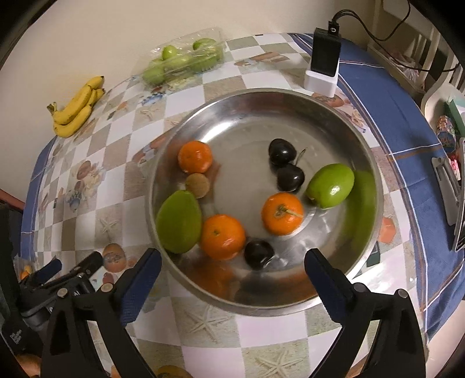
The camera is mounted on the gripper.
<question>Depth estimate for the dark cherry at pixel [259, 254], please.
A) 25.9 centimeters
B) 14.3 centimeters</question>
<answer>B) 14.3 centimeters</answer>
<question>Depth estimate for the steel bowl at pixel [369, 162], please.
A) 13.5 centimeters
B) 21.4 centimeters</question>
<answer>A) 13.5 centimeters</answer>
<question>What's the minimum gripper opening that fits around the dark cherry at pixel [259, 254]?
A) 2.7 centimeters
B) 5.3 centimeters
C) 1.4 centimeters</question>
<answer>A) 2.7 centimeters</answer>
